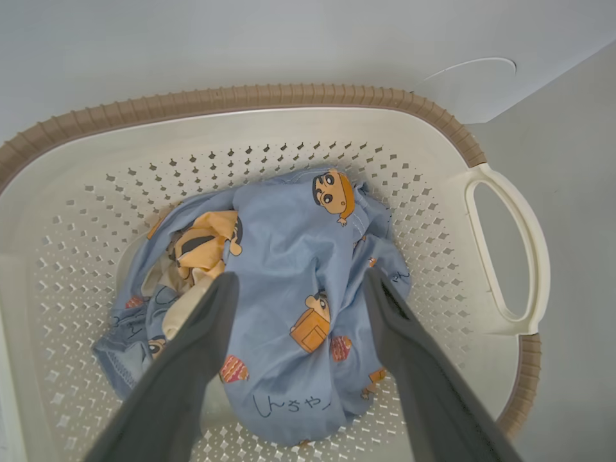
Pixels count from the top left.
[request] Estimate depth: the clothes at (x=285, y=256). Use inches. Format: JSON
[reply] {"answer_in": 8.4}
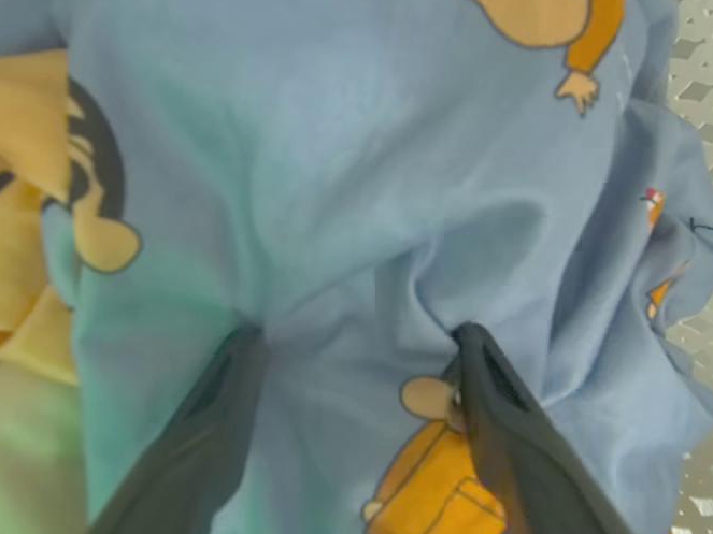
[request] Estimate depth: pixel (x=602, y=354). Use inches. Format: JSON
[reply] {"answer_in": 4.2}
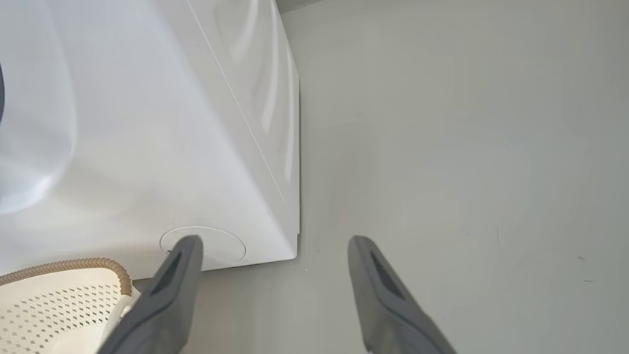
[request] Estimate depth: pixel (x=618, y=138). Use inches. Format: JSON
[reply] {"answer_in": 19.4}
